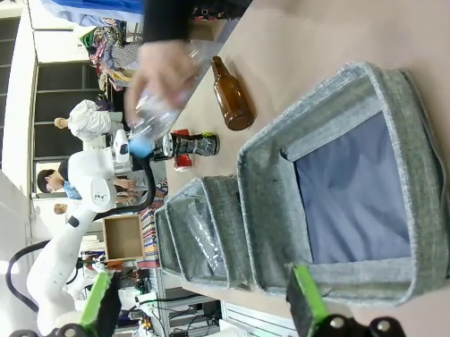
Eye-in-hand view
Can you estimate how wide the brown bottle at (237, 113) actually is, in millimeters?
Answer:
The brown bottle at (237, 113) is roughly 53 millimetres across.
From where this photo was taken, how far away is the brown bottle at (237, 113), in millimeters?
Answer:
Looking through the camera, the brown bottle at (237, 113) is about 592 millimetres away.
